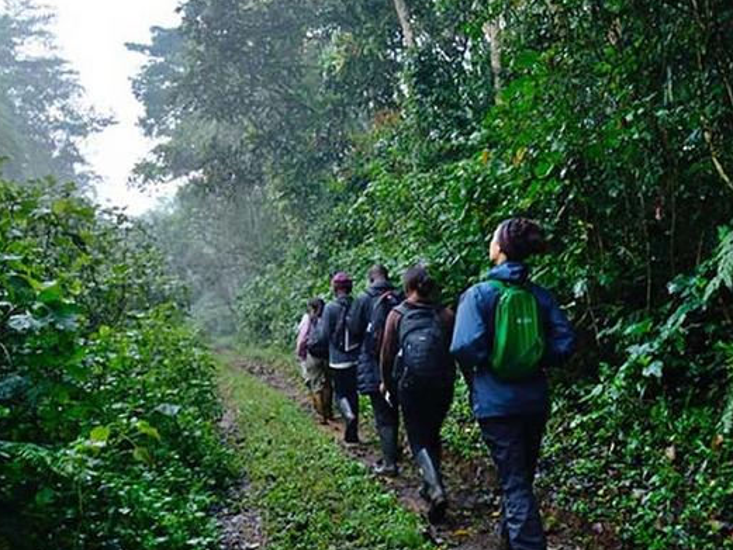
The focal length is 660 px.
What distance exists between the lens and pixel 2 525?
379cm

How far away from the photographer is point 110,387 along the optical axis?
22.0 feet

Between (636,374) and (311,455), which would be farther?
(311,455)

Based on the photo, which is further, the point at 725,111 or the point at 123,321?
the point at 123,321

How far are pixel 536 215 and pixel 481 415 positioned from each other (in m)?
4.18

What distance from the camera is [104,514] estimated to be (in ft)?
14.5

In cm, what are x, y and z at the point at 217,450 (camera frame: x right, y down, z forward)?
(-170, 202, 767)

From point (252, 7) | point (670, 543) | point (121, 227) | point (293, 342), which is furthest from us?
point (252, 7)

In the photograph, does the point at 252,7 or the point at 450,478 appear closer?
the point at 450,478

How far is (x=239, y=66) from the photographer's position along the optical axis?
94.5 ft

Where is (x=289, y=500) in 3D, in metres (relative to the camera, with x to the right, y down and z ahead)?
(-0.73, 2.16, 6.36)

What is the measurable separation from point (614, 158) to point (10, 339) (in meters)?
5.32

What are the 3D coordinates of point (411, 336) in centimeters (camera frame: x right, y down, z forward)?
(40, 55, 579)

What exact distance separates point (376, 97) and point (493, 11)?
13.5 meters

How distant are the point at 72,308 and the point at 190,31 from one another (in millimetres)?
27273

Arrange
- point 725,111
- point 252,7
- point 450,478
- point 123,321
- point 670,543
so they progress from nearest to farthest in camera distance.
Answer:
point 670,543
point 725,111
point 450,478
point 123,321
point 252,7

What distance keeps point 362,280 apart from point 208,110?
695 inches

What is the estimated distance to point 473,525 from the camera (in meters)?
5.41

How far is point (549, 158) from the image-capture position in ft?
21.2

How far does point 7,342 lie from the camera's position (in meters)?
4.24

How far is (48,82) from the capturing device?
54929 millimetres

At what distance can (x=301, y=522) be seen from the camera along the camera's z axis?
5.64m

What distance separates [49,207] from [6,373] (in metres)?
2.75
